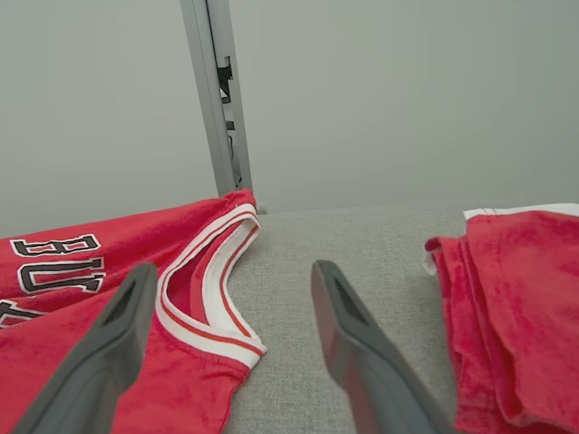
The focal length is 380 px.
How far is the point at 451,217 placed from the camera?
0.39 m

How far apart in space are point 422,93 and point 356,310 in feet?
2.08

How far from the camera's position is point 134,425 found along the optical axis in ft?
0.58

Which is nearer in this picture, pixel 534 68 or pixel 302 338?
pixel 302 338

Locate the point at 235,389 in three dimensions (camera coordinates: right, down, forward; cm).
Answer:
(-2.9, 9.3, 20.0)

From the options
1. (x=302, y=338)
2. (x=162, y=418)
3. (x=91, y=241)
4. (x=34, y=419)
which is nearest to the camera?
(x=34, y=419)

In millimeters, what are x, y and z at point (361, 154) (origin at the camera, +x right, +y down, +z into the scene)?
(120, -109, 701)

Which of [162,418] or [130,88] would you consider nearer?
[162,418]

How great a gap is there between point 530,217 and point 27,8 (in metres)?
0.71

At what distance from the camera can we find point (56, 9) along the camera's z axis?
0.56m

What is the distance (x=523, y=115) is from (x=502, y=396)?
630 millimetres

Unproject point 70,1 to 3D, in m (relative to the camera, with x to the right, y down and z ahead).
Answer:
(-0.336, -0.334, 0.556)

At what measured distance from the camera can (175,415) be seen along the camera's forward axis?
18.1cm

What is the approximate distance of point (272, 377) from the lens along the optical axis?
0.21 meters

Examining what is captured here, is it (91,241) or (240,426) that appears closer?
(240,426)

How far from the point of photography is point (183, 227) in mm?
308

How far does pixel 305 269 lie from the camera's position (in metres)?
0.31

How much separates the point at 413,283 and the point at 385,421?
0.762 feet

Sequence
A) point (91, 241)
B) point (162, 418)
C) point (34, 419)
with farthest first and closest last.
point (91, 241) → point (162, 418) → point (34, 419)

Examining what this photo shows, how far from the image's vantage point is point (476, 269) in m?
0.21

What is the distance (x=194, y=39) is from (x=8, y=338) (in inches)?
20.76

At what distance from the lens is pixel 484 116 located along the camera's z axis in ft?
2.23

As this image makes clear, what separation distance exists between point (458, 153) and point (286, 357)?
0.59 metres
